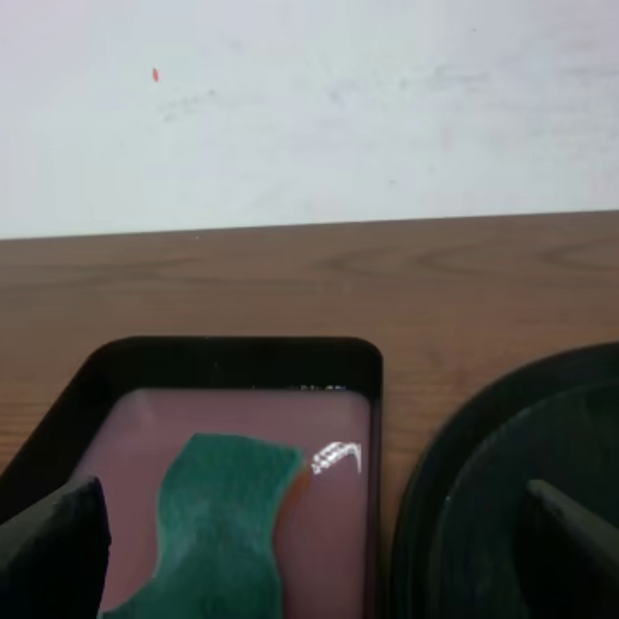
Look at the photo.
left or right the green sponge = left
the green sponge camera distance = 28.0 cm
